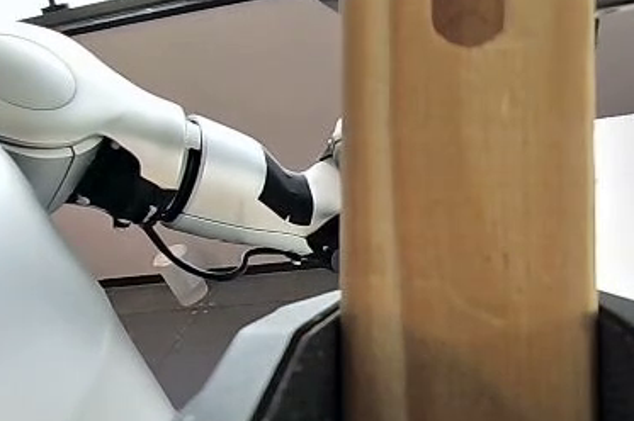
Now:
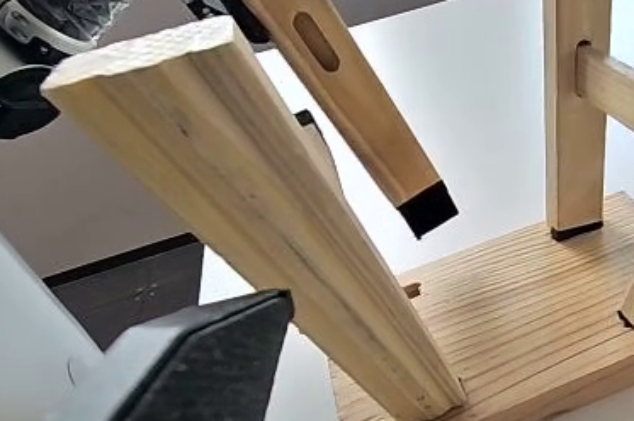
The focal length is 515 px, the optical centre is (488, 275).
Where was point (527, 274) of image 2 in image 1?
out of view
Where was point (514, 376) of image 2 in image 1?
out of view
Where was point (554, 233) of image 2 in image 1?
out of view
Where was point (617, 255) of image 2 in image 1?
out of view
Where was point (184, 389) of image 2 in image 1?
on the gripper
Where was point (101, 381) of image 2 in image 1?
on the gripper
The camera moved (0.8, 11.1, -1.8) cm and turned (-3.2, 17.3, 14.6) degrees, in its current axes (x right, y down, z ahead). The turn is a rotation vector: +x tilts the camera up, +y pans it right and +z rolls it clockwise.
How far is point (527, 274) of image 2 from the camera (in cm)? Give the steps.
In image 1: out of view, so can't triangulate
Depth ≈ 32.5 cm
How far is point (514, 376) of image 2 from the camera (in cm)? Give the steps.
In image 1: out of view, so can't triangulate
Depth ≈ 26.8 cm
